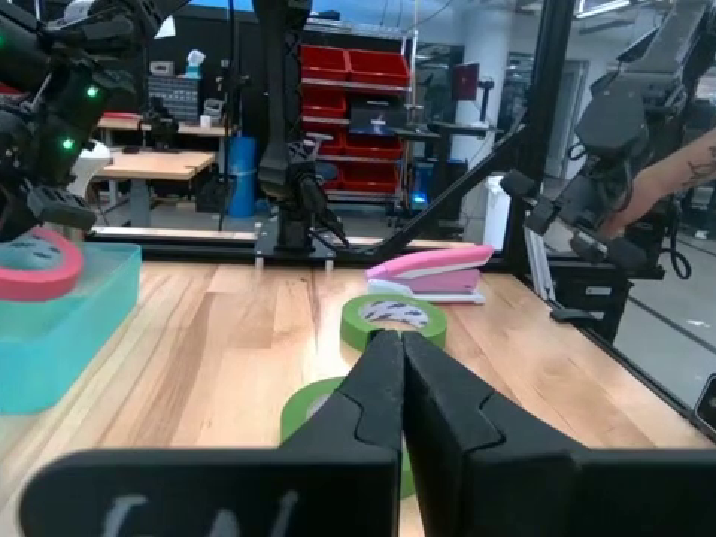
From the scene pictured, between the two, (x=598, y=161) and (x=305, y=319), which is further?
(x=305, y=319)

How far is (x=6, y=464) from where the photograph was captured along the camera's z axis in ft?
1.055

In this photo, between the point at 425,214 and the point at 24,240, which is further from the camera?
the point at 425,214

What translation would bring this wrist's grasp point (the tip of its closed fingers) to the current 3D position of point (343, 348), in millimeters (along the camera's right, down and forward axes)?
(-25, 65, 405)

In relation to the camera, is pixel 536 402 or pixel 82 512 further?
pixel 536 402

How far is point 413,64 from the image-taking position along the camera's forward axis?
382.6 cm

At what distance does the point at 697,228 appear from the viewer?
3.958 metres

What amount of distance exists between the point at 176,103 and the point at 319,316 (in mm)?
3079

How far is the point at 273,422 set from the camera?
0.388m

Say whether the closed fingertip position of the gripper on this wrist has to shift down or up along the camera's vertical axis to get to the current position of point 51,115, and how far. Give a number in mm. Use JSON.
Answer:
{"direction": "up", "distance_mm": 168}

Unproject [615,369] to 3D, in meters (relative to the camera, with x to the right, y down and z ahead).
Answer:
(0.277, 0.109, 0.515)

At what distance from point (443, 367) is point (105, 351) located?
47.3 centimetres

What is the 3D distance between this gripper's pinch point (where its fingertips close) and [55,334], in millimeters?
364

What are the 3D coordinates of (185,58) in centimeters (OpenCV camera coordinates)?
(-120.2, -146.1, 337.0)

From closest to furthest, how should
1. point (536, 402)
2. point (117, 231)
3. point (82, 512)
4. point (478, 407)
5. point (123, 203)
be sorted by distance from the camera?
point (82, 512) < point (478, 407) < point (536, 402) < point (117, 231) < point (123, 203)

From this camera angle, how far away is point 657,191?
0.484 meters

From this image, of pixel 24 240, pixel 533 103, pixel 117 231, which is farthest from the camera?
pixel 117 231

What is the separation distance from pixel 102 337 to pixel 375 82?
354.9 centimetres

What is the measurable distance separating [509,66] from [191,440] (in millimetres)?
4321

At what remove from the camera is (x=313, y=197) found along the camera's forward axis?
0.731 m

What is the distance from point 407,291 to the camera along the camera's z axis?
2.115 ft

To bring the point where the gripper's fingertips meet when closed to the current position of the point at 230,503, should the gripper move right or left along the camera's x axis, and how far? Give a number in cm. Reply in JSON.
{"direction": "left", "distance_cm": 2.0}

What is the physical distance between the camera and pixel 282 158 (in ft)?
2.269

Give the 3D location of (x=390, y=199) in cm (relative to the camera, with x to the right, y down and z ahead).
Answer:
(25.3, -54.5, 382.0)

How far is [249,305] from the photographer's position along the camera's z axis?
60.4 centimetres

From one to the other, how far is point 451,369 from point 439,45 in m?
4.462

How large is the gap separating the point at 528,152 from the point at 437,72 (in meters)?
3.702
